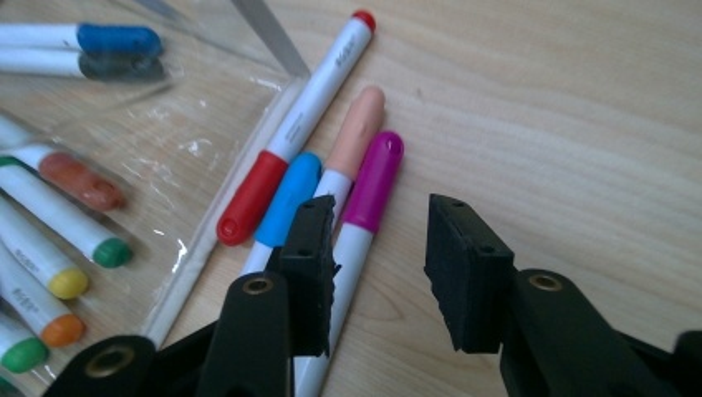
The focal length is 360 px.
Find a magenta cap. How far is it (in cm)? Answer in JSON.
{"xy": [371, 191], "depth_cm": 15.9}
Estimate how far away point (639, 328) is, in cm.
14.3
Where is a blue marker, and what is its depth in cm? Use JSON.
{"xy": [93, 38], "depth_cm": 20.4}
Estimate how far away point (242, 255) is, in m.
0.176
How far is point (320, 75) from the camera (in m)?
0.178
